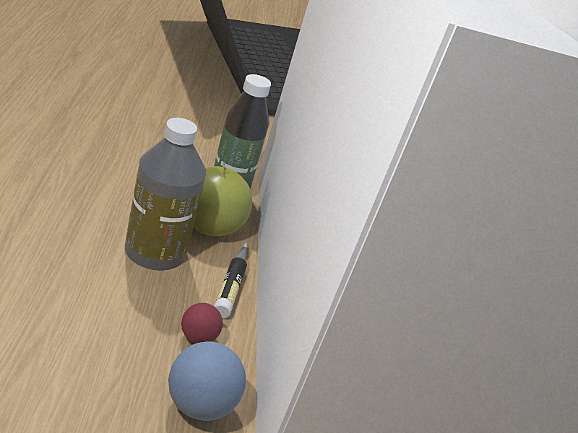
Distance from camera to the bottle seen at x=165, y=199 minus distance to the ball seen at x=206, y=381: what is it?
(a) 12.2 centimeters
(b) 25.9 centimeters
a
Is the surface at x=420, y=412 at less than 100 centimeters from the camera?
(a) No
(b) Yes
b
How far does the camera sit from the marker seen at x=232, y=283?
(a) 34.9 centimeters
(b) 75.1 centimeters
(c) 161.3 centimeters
b
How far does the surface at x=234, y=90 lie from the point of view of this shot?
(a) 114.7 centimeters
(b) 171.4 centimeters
a
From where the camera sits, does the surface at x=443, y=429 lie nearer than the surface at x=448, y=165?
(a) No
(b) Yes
a
